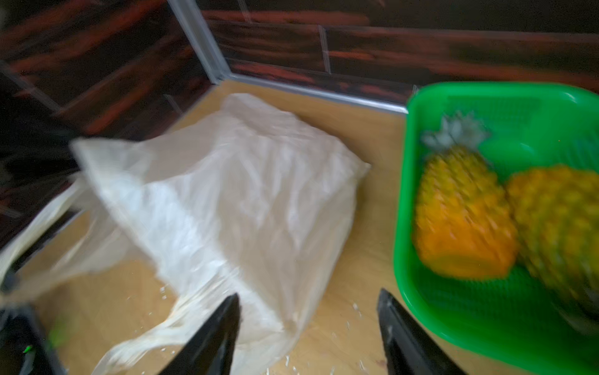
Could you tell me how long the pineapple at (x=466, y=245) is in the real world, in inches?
roughly 8.1 in
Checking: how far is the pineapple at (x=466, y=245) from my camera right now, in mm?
roughly 226 mm
